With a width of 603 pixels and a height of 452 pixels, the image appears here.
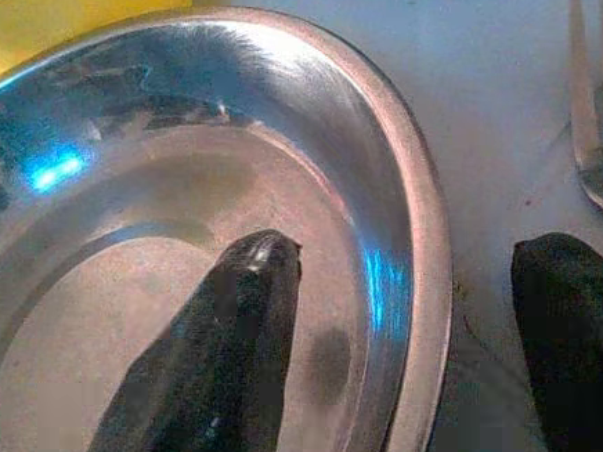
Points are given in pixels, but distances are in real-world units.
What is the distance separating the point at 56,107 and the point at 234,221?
0.06 meters

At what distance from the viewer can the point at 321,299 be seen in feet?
0.41

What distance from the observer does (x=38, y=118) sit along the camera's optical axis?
16.6cm

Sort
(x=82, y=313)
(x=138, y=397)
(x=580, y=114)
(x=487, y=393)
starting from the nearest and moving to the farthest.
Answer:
(x=138, y=397) < (x=487, y=393) < (x=580, y=114) < (x=82, y=313)

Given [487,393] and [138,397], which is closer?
[138,397]

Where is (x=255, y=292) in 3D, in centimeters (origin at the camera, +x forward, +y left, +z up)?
(7.8, 0.6, -0.9)

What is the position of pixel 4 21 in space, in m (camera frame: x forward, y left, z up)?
(0.146, 0.074, 0.052)

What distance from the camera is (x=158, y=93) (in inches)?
6.35

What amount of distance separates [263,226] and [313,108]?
0.107ft

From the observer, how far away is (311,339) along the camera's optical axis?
4.68 inches

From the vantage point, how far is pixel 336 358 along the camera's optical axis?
11.4cm

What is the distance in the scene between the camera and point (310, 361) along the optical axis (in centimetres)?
11.5

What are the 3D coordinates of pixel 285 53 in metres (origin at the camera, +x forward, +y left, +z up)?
(0.128, 0.003, 0.039)

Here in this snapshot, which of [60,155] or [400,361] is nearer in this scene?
[400,361]

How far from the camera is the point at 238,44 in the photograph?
13.7 centimetres

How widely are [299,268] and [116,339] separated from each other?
5.5 centimetres

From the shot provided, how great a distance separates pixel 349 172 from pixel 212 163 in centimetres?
4.8

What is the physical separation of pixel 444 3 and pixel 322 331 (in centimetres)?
9.2

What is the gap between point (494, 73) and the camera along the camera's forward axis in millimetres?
126

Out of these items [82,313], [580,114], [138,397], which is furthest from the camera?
[82,313]

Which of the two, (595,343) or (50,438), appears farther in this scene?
(50,438)

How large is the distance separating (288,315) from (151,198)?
8.2cm

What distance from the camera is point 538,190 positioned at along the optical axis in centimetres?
10.9
